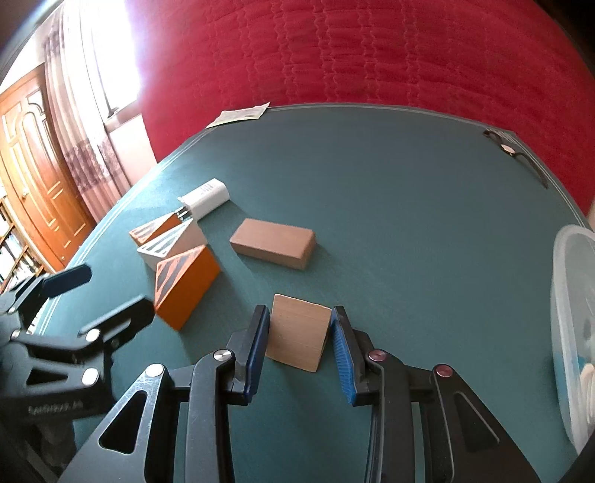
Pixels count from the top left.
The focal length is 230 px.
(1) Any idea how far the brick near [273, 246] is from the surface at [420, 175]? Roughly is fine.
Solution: 18 cm.
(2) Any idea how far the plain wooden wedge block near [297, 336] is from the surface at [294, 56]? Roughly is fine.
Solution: 58 cm.
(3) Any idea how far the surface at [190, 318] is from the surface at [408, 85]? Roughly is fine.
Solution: 58 cm.
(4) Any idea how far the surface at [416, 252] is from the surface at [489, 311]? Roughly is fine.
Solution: 7 cm.
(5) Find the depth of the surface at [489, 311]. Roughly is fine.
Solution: 11 cm.
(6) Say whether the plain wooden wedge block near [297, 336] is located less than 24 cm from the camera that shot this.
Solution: Yes.
